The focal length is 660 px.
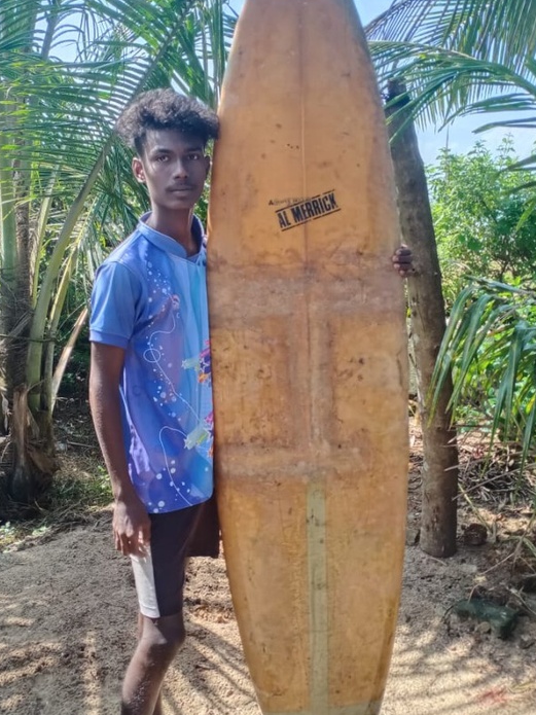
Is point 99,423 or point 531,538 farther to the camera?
point 531,538

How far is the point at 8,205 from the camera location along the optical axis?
11.7ft

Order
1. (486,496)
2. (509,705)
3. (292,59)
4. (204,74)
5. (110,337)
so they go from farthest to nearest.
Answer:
1. (486,496)
2. (204,74)
3. (509,705)
4. (292,59)
5. (110,337)

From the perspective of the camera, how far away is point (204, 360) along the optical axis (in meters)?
1.77

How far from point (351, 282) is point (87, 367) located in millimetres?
5197

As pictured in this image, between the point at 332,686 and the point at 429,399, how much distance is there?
4.23 ft

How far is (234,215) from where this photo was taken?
1.85m

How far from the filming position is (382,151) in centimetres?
190

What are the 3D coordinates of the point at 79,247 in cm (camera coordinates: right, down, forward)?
(-101, -59, 346)

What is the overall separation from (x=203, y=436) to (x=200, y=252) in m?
0.49

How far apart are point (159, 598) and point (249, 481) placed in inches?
15.8

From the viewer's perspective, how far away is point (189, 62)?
264 centimetres

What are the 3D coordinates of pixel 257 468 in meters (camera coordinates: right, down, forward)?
(-0.03, 0.31, 1.85)

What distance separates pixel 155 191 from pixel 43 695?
1.77 m

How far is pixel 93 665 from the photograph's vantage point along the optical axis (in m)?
2.44

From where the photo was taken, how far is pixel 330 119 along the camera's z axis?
1851 millimetres

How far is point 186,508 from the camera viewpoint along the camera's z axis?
5.31 feet

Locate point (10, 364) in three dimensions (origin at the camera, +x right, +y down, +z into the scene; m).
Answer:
(-1.56, 0.04, 3.94)

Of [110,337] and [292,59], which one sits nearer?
[110,337]

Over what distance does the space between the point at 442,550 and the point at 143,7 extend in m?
2.67

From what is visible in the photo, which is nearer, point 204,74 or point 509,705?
point 509,705

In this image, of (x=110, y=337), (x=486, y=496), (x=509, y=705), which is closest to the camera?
(x=110, y=337)

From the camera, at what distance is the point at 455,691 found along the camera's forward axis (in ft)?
7.63
